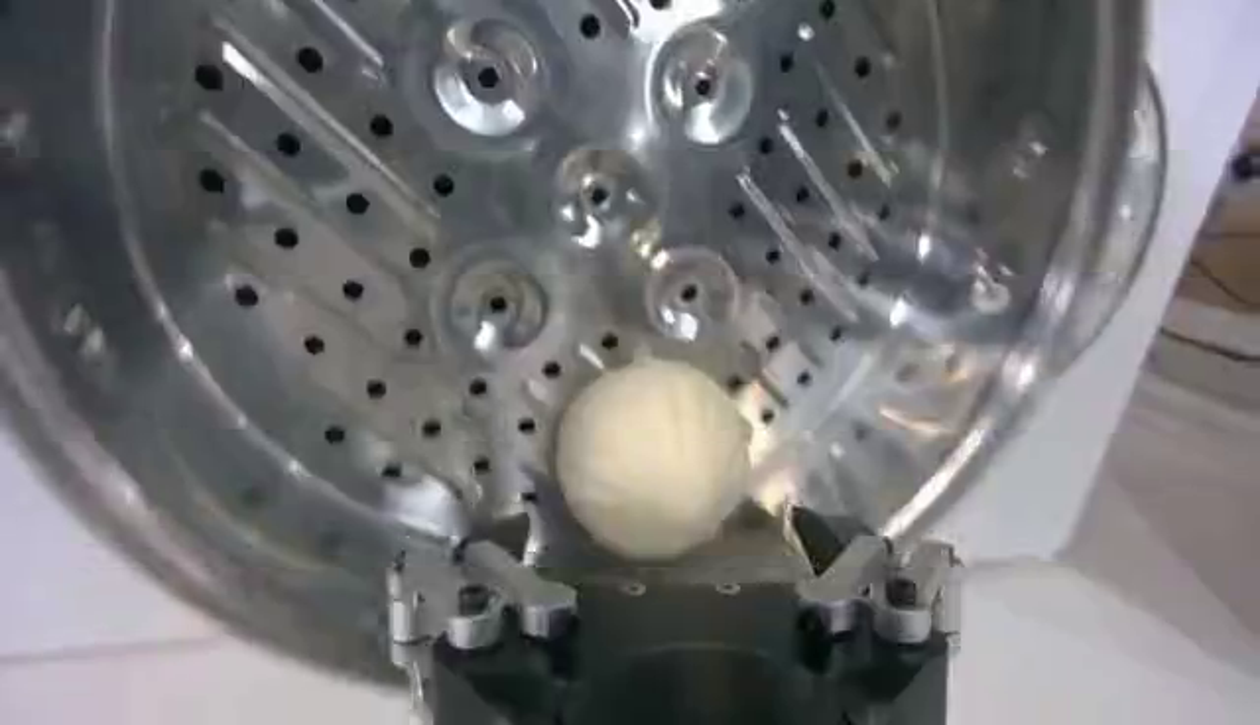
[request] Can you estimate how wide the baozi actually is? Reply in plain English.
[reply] It measures about 7.0cm.
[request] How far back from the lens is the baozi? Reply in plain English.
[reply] 21.7cm.
